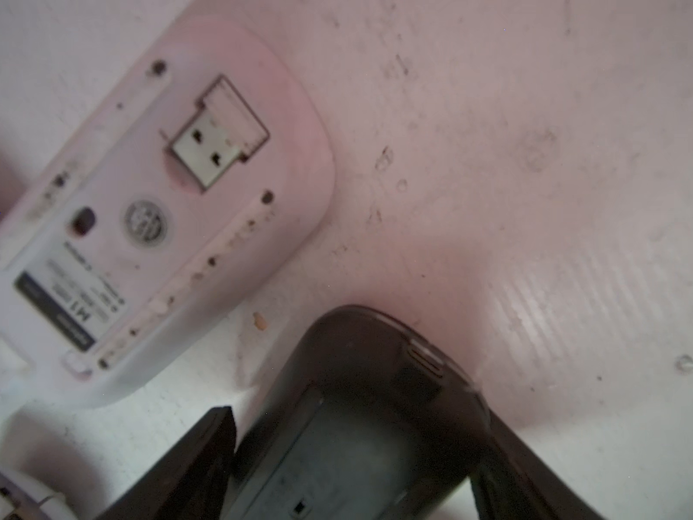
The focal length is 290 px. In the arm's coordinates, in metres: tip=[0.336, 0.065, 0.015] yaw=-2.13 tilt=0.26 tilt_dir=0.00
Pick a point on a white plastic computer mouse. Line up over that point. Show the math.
White plastic computer mouse: pixel (183, 193)
Going straight down, the gripper lands at: (360, 408)
Error right in the image ≈ -0.041 m
Error up in the image ≈ 0.069 m
Image right, in the arm's axes = (cos(yaw), sin(yaw)) = (cos(-2.13), sin(-2.13)) = (-0.531, -0.848)
Image up, in the arm's axes = (-sin(yaw), cos(yaw)) = (0.848, -0.531)
Move = error right * image right + error up * image up = -0.041 * (-0.531, -0.848) + 0.069 * (0.848, -0.531) = (0.080, -0.002) m
New position = tip + move = (0.336, 0.065) + (0.080, -0.002) = (0.416, 0.063) m
Length of the move = sqrt(0.080^2 + (-0.002)^2) = 0.080 m
Lined up before moving (within 0.02 m)? 0.080 >= 0.02, so no
